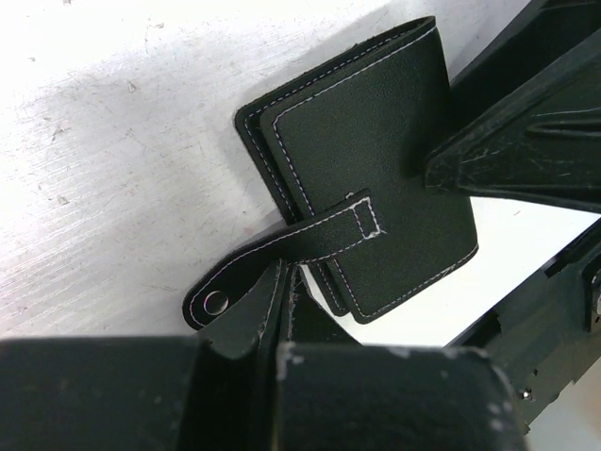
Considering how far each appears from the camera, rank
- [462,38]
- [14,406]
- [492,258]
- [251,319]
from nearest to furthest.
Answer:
[14,406] → [251,319] → [462,38] → [492,258]

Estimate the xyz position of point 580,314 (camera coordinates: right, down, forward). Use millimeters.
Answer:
(233, 74, 304)

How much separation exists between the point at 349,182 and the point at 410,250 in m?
0.044

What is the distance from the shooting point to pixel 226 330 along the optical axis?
8.1 centimetres

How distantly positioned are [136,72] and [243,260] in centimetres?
7.2

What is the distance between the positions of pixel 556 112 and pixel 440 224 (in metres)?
0.062

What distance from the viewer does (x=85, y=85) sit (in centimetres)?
10.5

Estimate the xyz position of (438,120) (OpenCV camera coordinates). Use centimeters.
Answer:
(5.3, -4.0, 14.2)

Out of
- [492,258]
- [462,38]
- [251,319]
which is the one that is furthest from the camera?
[492,258]

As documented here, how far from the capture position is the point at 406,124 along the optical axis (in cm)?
13.7

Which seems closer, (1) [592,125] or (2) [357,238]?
(1) [592,125]

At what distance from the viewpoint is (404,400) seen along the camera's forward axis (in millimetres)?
30

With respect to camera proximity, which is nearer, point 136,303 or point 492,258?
point 136,303

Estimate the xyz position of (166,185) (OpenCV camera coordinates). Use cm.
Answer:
(-4.5, -1.3, 12.3)

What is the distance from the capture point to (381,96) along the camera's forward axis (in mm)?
131

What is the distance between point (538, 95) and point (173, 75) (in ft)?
0.357

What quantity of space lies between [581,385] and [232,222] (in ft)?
1.295

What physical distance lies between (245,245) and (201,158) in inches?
1.45

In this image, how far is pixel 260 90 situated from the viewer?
130 mm

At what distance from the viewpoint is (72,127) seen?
107 millimetres

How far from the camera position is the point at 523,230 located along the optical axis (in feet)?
0.763

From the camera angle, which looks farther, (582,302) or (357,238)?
(582,302)

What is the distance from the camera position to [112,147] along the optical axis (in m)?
0.113
